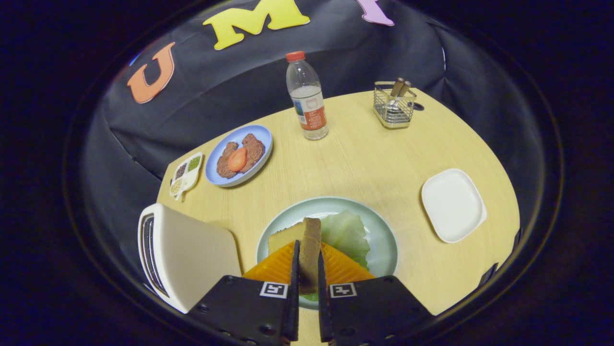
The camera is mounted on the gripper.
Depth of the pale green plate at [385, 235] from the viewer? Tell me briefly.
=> The pale green plate at [385, 235] sits about 193 millimeters away.
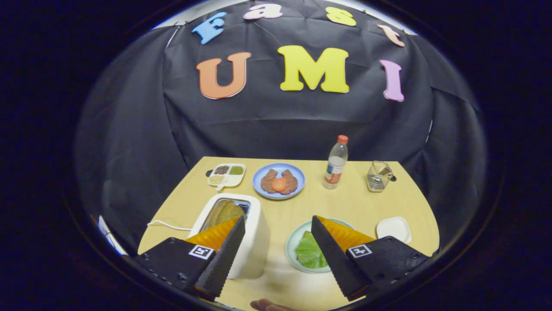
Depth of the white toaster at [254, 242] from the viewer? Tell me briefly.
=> The white toaster at [254, 242] sits about 193 millimeters away.
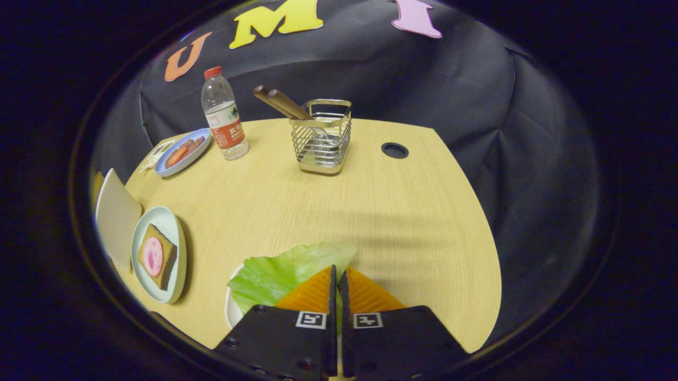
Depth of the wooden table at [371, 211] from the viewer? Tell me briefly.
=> The wooden table at [371, 211] sits about 227 millimeters away.
